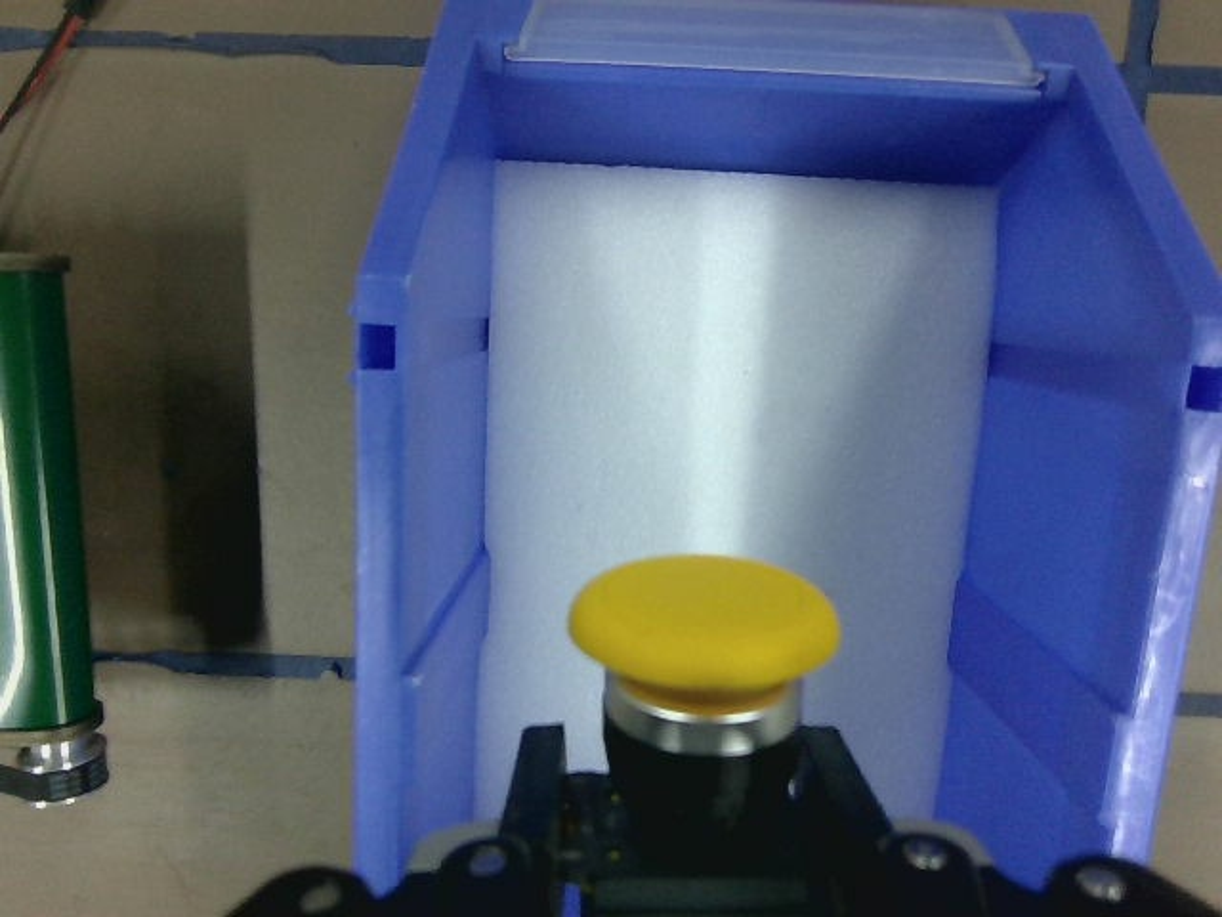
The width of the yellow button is 4.3 cm.
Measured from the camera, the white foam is 30.9 cm away.
